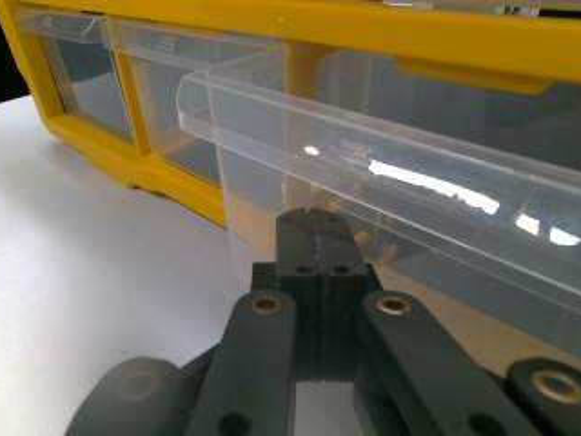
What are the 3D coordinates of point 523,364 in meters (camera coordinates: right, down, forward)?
(0.035, 0.022, 0.060)

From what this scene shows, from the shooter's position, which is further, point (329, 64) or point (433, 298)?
point (329, 64)

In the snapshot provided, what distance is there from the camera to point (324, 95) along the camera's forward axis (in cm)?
13.9

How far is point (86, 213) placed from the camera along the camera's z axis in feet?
0.786

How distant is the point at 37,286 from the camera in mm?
190

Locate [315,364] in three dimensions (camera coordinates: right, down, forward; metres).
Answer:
(0.005, 0.031, 0.084)

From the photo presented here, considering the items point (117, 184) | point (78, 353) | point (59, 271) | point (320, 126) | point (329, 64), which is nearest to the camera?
point (320, 126)

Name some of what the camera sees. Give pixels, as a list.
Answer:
- clear plastic drawer (434,209)

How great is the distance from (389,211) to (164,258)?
0.153 metres

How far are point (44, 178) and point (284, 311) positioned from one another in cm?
27.4

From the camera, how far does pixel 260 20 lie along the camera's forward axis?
13.6cm

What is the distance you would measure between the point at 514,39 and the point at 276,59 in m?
0.072

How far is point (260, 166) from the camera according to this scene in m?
0.108

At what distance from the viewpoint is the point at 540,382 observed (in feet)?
0.188

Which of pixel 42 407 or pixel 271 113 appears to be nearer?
pixel 271 113

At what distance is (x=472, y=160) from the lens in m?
0.065

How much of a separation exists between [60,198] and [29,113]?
18.9cm

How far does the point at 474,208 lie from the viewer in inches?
2.71
